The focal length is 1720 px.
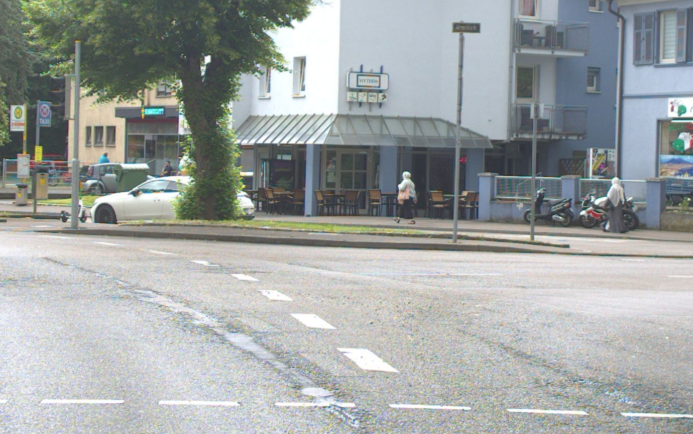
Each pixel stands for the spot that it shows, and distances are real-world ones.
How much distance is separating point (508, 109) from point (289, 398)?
48122mm

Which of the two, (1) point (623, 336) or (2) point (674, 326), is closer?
(1) point (623, 336)

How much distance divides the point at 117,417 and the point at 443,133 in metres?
48.3

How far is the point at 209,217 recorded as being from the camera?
38.7 metres

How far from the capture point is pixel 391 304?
18630 mm

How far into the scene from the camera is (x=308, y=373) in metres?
12.2

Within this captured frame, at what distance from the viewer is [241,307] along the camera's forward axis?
17.5 meters

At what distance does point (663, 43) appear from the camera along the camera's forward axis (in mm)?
53666

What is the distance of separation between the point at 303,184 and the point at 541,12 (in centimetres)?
1070

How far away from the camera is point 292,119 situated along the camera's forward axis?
59.9 metres

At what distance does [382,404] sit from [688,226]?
38.8 metres

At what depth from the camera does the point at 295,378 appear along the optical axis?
39.0 feet

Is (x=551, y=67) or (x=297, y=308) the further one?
(x=551, y=67)

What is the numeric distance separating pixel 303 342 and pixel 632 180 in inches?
1332

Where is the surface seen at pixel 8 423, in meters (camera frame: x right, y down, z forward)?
(-1.90, 1.16, 9.68)

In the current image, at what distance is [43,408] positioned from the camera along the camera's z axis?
1022cm

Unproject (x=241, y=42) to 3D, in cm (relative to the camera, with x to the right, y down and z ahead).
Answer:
(-234, -386, 3827)

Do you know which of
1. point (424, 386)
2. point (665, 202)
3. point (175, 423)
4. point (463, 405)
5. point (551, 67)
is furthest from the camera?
point (551, 67)

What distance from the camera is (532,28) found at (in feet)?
191

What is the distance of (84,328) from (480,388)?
468 centimetres

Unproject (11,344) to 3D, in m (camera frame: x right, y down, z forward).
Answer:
(-2.71, 1.03, 13.89)

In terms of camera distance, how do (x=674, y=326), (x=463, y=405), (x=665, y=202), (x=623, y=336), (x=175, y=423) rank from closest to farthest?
(x=175, y=423), (x=463, y=405), (x=623, y=336), (x=674, y=326), (x=665, y=202)
